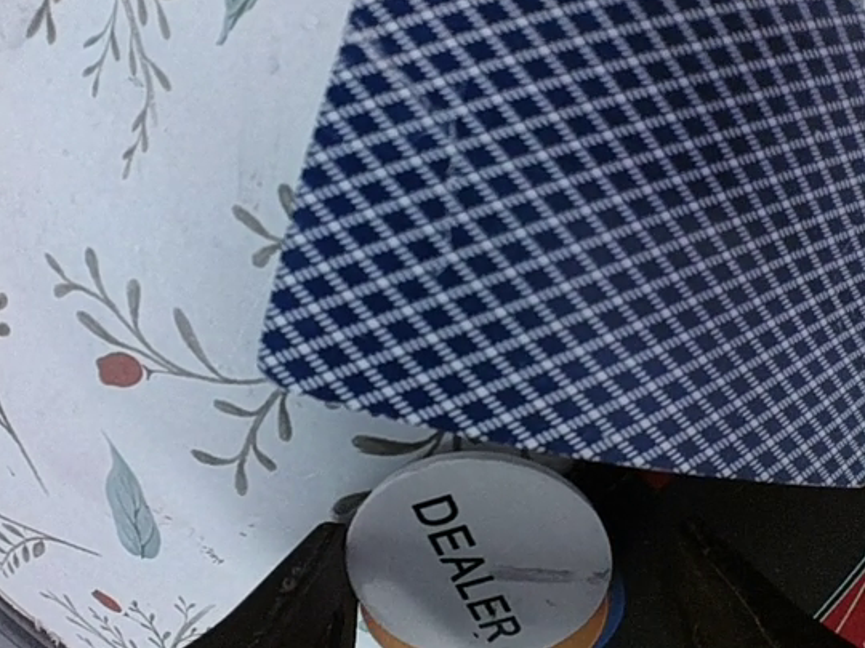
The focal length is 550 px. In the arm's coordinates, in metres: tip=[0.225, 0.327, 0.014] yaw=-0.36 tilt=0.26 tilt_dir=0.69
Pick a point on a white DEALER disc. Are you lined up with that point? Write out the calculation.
White DEALER disc: at (479, 554)
Spot straight below the gripper: (509, 549)
Gap right in the picture ≈ -0.005 m
Gap up in the picture ≈ 0.005 m
Picture right, in the arm's axes = (cos(yaw), sin(yaw)) = (cos(-0.36), sin(-0.36)) = (0.936, -0.352)
Picture up, in the arm's axes = (-sin(yaw), cos(yaw)) = (0.352, 0.936)
Move = gap right × picture right + gap up × picture up = -0.005 × (0.936, -0.352) + 0.005 × (0.352, 0.936) = (-0.003, 0.006) m
Target = tip + move = (0.225, 0.327) + (-0.003, 0.006) = (0.222, 0.333) m
Distance to move = √((-0.003)² + 0.006²) = 0.007 m
Lined up (within 0.02 m)? 0.007 < 0.02, so yes
